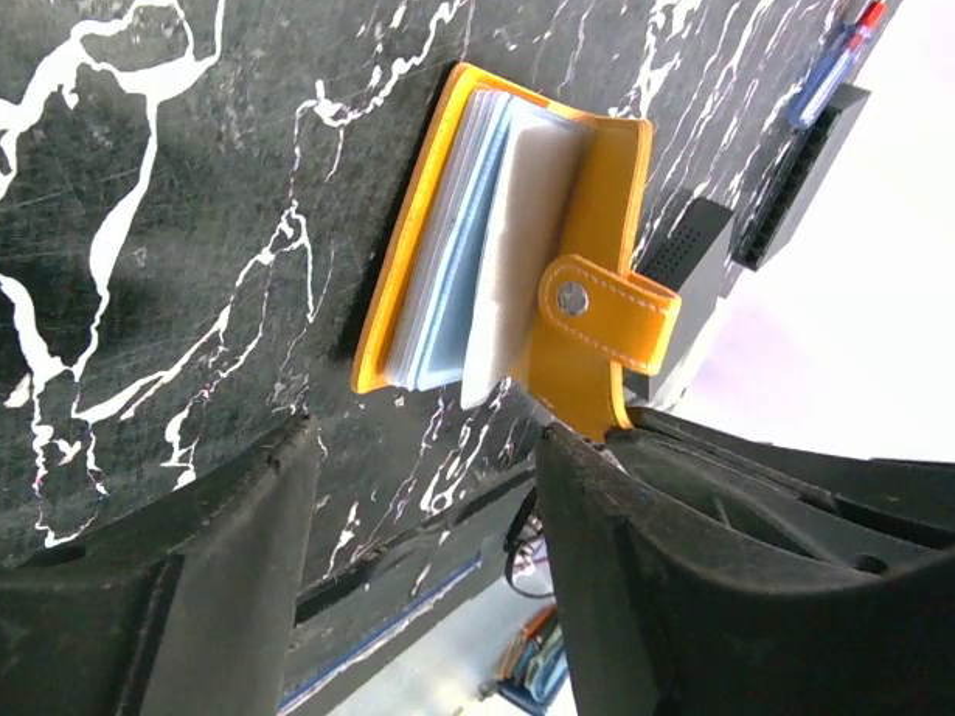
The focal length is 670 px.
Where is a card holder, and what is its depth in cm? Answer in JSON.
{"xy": [598, 320], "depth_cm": 19.2}
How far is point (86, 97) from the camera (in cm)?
11.4
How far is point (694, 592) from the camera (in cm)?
5.8
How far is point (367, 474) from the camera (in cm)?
28.0
